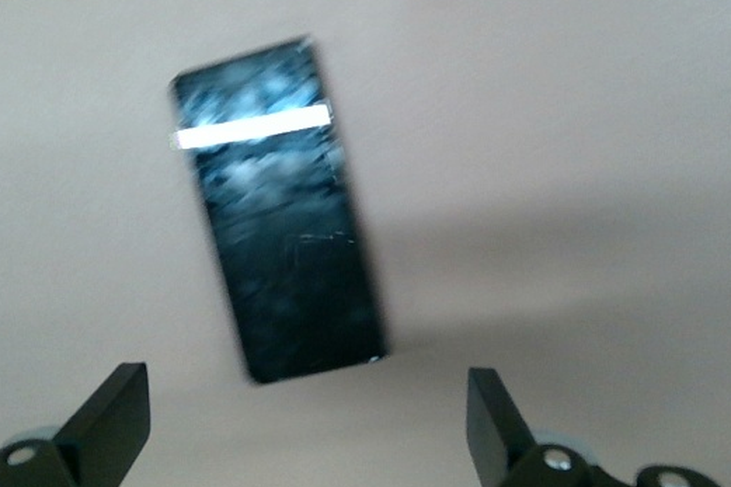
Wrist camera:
is the long slim black slab phone thinner than 4 cm across
(yes/no) No
What's the physical length of the long slim black slab phone, in centimetres? Around 16.1 cm
